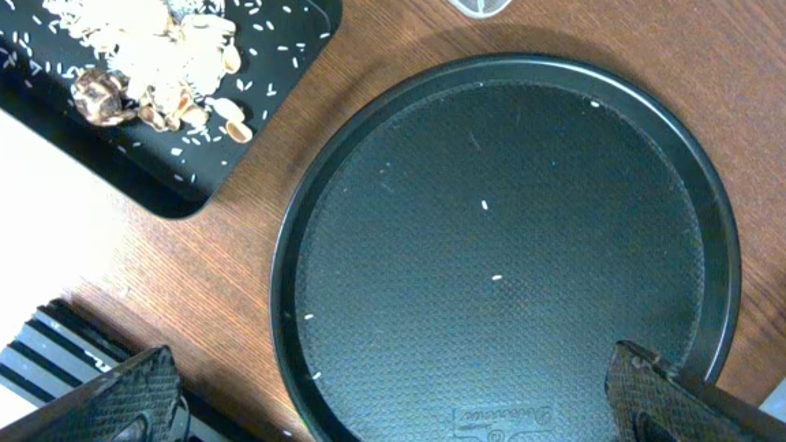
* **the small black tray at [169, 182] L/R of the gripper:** left
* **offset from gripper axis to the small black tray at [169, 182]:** left 16.4 cm and down 4.9 cm
